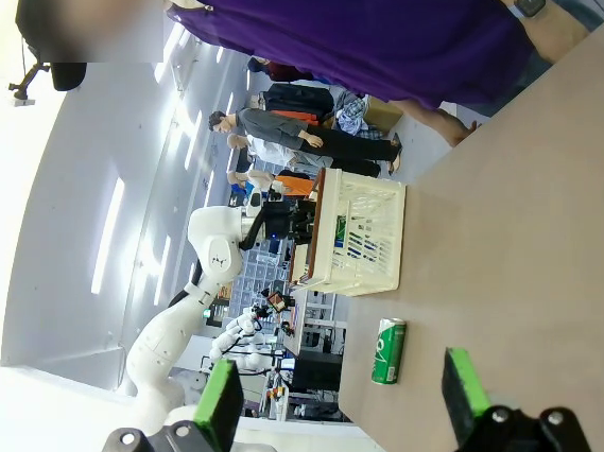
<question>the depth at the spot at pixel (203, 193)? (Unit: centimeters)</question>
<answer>571.7 centimeters.</answer>
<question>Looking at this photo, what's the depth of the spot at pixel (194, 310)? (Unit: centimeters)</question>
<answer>93.3 centimeters.</answer>
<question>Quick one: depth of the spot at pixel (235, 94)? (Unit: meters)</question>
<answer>6.211 meters.</answer>
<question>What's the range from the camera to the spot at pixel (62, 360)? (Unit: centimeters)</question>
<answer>271.2 centimeters.</answer>
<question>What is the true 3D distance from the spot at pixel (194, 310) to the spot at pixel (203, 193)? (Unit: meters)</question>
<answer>4.993 meters.</answer>
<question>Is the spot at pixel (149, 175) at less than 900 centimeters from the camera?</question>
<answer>Yep.</answer>
